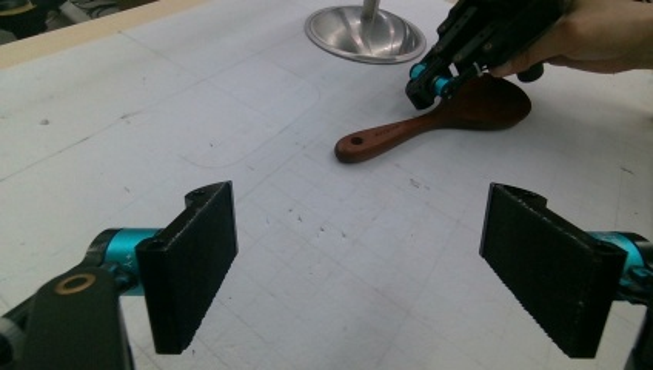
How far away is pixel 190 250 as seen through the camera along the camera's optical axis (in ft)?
0.247

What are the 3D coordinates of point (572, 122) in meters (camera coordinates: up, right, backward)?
(0.062, 0.244, -0.330)

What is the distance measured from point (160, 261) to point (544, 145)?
33.2cm

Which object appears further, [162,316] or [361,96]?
[361,96]

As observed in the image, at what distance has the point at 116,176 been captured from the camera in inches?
8.89

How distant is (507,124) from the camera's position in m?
0.306

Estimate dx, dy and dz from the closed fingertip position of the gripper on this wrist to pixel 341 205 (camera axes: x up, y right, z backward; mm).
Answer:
(-7, 0, -116)

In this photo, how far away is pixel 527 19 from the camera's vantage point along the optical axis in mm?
244

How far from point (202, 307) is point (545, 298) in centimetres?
8.1

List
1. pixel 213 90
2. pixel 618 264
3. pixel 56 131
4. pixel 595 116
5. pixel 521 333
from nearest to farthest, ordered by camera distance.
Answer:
1. pixel 618 264
2. pixel 521 333
3. pixel 56 131
4. pixel 213 90
5. pixel 595 116

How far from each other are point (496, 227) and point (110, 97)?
30.6cm

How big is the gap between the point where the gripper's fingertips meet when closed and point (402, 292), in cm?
10.3

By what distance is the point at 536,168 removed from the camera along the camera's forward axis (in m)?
0.278

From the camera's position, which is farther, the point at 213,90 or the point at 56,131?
the point at 213,90

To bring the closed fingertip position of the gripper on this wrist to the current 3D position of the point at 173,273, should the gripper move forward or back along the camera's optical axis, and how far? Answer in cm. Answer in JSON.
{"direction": "back", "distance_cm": 4.6}

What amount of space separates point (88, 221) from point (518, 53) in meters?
0.322

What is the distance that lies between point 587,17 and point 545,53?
3.4 cm

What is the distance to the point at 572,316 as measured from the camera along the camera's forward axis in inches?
2.76

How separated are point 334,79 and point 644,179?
286 mm

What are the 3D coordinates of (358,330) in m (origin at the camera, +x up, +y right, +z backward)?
(-0.077, 0.017, -0.176)

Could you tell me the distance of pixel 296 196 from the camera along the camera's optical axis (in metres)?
0.231

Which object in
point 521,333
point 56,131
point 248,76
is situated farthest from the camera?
point 248,76

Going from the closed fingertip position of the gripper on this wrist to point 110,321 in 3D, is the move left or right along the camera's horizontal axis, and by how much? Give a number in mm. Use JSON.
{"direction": "left", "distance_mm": 43}

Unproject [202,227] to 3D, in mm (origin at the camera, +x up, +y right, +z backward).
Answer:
(-10, -30, -81)

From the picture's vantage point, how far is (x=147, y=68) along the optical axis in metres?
0.311

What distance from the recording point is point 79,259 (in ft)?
0.607

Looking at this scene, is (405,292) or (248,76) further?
(248,76)
